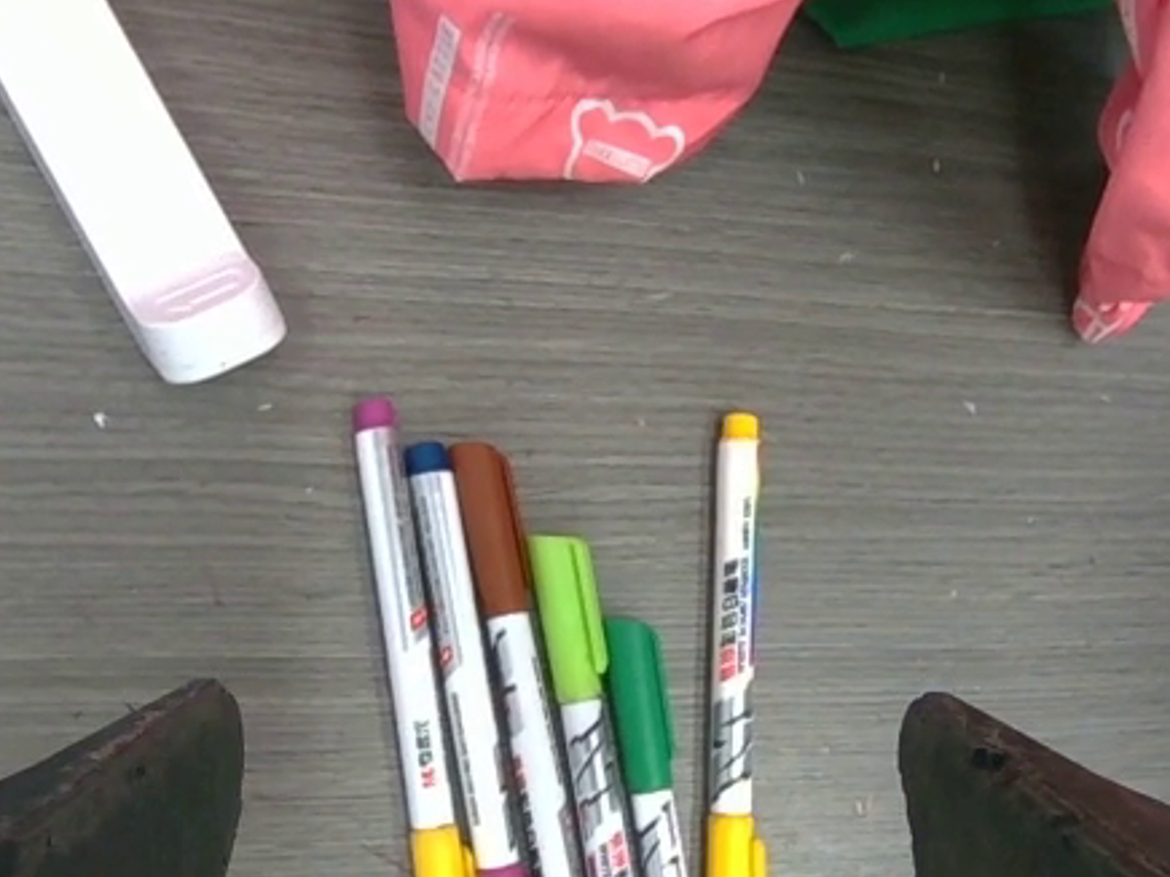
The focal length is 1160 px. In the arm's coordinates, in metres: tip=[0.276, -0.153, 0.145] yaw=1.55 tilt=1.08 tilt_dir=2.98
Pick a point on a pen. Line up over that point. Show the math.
Pen: at (441, 859)
Going straight down, the gripper lands at: (435, 753)
Gap right in the image ≈ 0.001 m
Gap up in the image ≈ -0.024 m
Image right, in the arm's axes = (cos(yaw), sin(yaw)) = (cos(1.55), sin(1.55)) = (0.021, 1.000)
Image up, in the arm's axes = (-sin(yaw), cos(yaw)) = (-1.000, 0.021)
Move = gap right · image right + gap up · image up = 0.001 · (0.021, 1.000) + (-0.024) · (-1.000, 0.021) = (0.024, 0.000) m
New position = tip + move = (0.276, -0.153) + (0.024, 0.000) = (0.300, -0.153) m
Distance to move = √(0.024² + 0.000²) = 0.024 m
Already lined up (within 0.02 m)? 0.024 ≥ 0.02, so no
